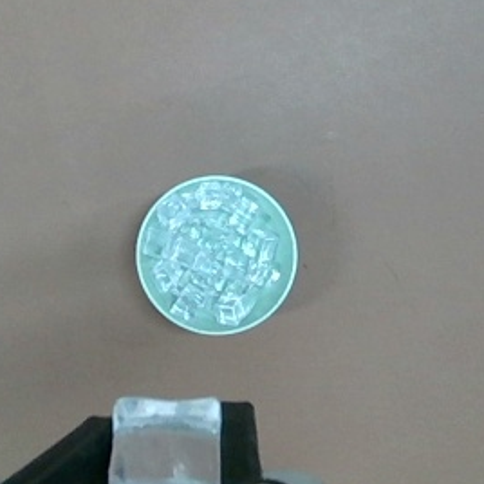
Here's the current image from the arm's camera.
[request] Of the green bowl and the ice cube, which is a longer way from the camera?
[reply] the green bowl
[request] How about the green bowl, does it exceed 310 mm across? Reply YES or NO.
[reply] NO
